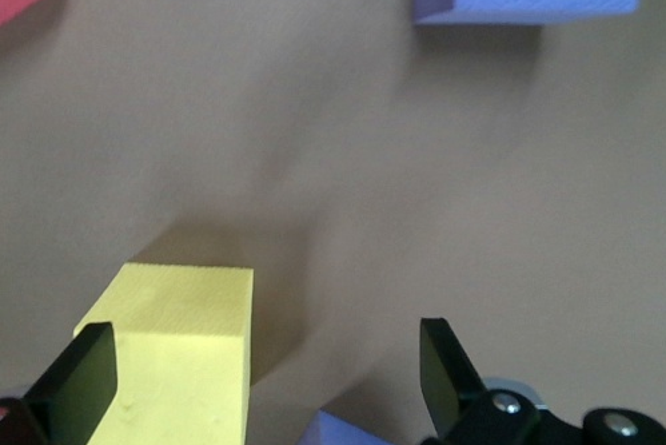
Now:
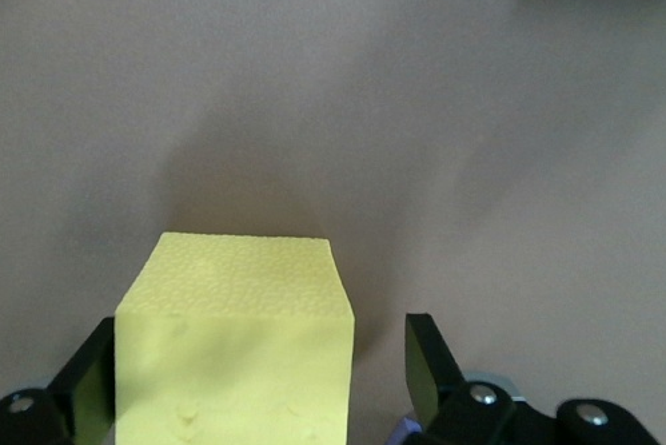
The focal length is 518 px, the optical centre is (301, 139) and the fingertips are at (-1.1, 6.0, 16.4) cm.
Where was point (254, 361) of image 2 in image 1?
[174, 366]
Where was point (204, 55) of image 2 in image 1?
[153, 128]
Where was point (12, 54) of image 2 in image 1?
[7, 129]
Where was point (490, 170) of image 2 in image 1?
[384, 208]
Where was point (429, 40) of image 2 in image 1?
[330, 113]
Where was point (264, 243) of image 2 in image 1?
[201, 273]
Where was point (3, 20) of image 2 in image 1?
out of view
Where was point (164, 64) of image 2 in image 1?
[123, 136]
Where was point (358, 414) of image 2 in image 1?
[280, 406]
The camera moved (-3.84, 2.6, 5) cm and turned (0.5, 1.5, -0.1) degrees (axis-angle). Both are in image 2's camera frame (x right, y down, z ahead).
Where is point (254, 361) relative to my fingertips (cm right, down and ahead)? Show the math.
In image 1: (174, 366)
Lens distortion: small
Without the rotation = (174, 366) rotated by (-0.5, -1.5, 0.1) degrees = (159, 373)
Disparity in x = 159 - 254 = -95 px
Pixels from centre = 159 - 301 = -142 px
Depth = (focal length * move right - pixels from centre * move ahead) / disparity = (518 * (-3.84) - (-142) * 5) / (-95) = (-1989.12 - (-710)) / (-95) = -1279.12 / (-95) = 13.5 cm
Right of the camera = (x - centre x) * depth / focal length = (254 - 301) * 13.5 / 518 = -1.2 cm
Down from the camera = (y - centre y) * depth / focal length = (361 - 139) * 13.5 / 518 = 5.8 cm
Offset = (right, down, depth) - fingertips = (-1.2, 5.8, 13.5) - (-1.1, 6.0, 16.4) = (-0.1, -0.2, -2.9) cm
Between the fingers? maybe
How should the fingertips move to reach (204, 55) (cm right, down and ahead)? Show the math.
In image 1: (153, 128)
Lens distortion: small
Without the rotation = (153, 128) rotated by (-0.5, -1.5, 0.1) degrees = (138, 132)
Disparity in y = 132 - 55 = 77 px
Pixels from centre = 132 - 139 = -7 px
Depth = (focal length * move down - pixels from centre * move ahead) / disparity = (518 * 2.6 - (-7) * 5) / 77 = (1346.8 - (-35)) / 77 = 1381.8 / 77 = 17.9 cm
Right of the camera = (x - centre x) * depth / focal length = (204 - 301) * 17.9 / 518 = -3.4 cm
Down from the camera = (y - centre y) * depth / focal length = (55 - 139) * 17.9 / 518 = -2.9 cm
Offset = (right, down, depth) - fingertips = (-3.4, -2.9, 17.9) - (-1.1, 6.0, 16.4) = (-2.3, -8.9, 1.5) cm
Between the fingers? no
